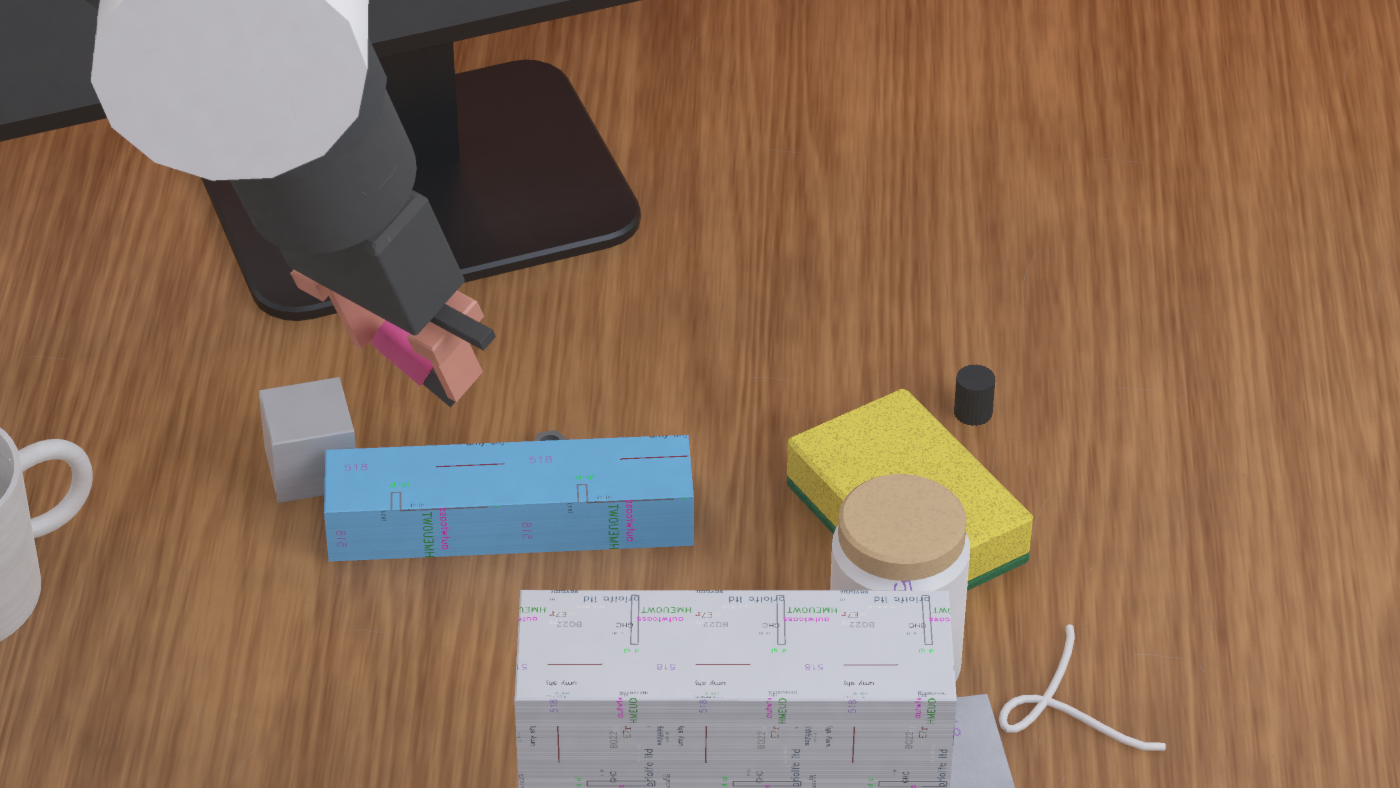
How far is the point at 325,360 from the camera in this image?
1878 millimetres

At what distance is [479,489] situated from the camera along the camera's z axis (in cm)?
175.6

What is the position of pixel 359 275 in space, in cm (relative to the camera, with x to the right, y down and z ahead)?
(-13.7, -4.8, 142.7)

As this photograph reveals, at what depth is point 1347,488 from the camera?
5.936ft

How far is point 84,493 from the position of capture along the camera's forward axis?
1.755 metres

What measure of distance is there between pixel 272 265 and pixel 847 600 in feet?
1.865

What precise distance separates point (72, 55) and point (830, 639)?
609mm

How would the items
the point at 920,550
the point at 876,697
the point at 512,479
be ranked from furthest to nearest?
1. the point at 512,479
2. the point at 920,550
3. the point at 876,697

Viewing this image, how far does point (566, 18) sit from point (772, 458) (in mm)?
394

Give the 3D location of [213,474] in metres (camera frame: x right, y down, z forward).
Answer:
(-0.249, 0.041, 1.814)

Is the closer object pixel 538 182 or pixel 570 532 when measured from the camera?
pixel 570 532

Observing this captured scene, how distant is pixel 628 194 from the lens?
1.965 meters

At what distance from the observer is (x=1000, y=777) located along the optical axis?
1.630 metres

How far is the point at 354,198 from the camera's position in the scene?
1.376 meters

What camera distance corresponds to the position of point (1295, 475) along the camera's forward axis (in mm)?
1816

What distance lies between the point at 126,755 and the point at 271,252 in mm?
356

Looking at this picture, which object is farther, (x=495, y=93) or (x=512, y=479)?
(x=495, y=93)
